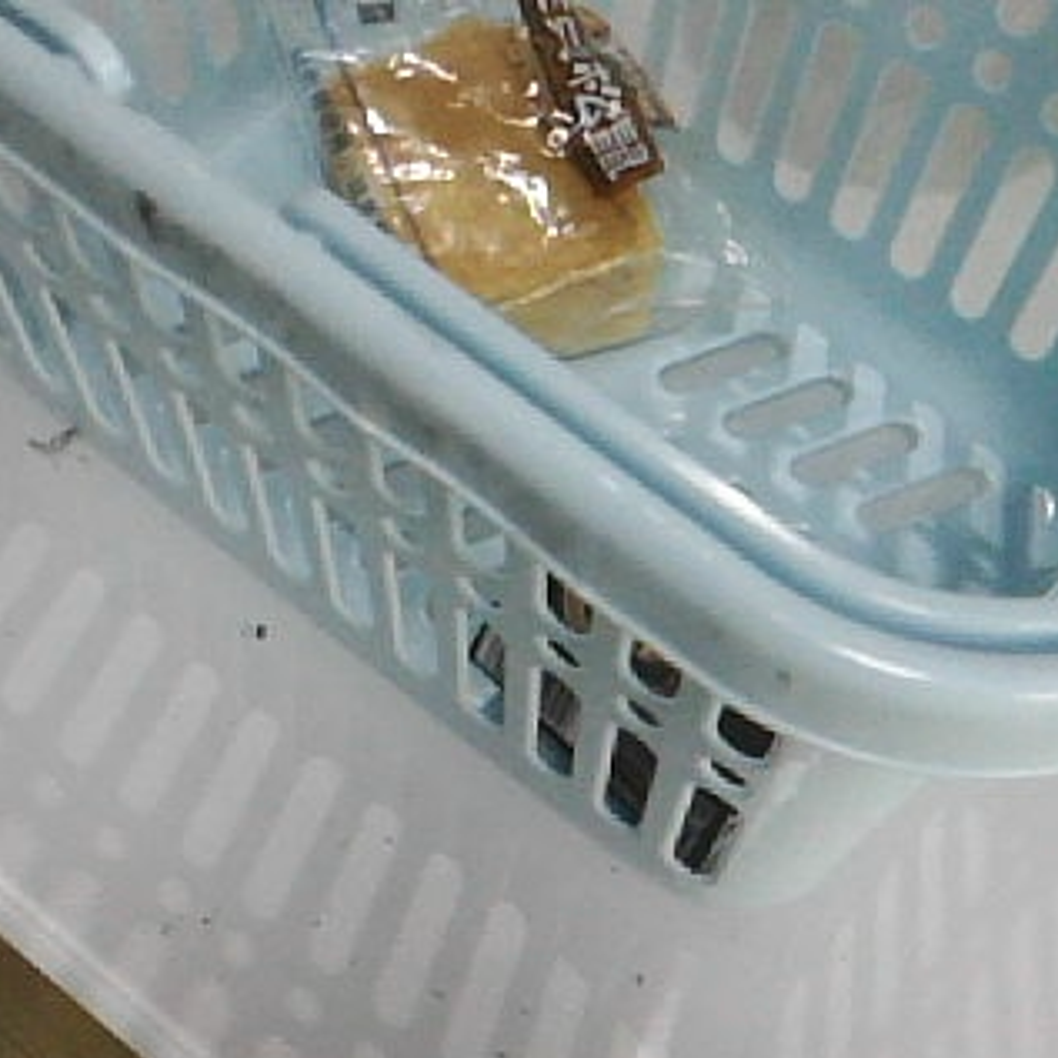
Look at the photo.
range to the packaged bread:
15.8 inches
